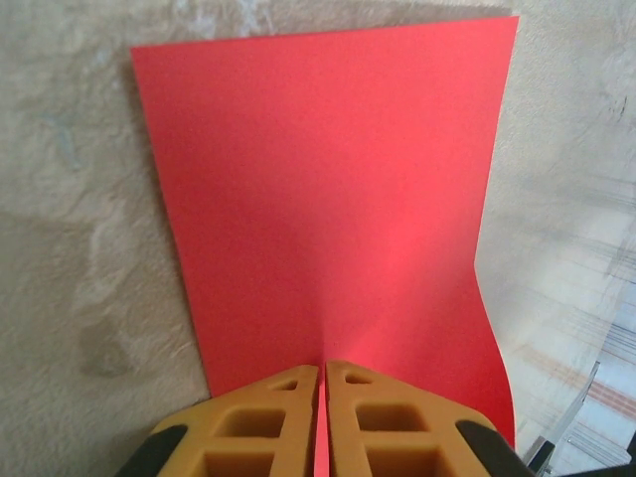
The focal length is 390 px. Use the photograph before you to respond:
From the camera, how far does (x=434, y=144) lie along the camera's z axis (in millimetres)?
95

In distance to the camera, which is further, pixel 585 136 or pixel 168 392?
pixel 585 136

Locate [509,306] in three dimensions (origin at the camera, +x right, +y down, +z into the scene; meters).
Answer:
(0.093, 0.033, 0.183)

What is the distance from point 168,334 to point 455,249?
9.2cm

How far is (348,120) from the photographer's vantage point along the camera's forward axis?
2.82 inches

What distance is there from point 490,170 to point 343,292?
0.067 meters

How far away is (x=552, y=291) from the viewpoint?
23.0 cm

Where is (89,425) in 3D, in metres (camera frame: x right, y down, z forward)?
(-0.034, 0.029, 0.058)

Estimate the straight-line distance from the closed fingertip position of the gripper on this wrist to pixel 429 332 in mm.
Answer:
51

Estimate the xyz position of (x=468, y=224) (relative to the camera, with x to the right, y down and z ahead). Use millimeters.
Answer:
(49, -4, 123)

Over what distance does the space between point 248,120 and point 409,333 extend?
0.087m

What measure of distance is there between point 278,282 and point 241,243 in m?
0.013

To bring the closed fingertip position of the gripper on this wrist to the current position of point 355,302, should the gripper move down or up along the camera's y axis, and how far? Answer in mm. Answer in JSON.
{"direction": "up", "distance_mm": 18}

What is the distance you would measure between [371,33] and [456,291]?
0.094 meters

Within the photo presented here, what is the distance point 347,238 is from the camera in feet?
0.274

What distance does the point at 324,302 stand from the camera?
8.6 cm

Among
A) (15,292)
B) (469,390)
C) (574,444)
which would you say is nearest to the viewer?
(15,292)

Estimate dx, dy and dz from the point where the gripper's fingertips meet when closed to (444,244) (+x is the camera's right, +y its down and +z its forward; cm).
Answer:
(3.9, -3.2, 2.3)

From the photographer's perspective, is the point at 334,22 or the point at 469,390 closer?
the point at 334,22

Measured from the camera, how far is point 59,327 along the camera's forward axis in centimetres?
5.1

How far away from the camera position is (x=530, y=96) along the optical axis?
0.400 feet

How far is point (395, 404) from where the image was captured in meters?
0.071

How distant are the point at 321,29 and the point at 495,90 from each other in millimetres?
65

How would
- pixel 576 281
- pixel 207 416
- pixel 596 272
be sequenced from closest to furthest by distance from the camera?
pixel 207 416
pixel 576 281
pixel 596 272

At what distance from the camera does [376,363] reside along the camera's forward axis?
11.1 cm

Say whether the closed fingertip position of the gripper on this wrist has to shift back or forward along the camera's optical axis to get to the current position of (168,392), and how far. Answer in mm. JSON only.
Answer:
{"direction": "back", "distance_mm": 28}
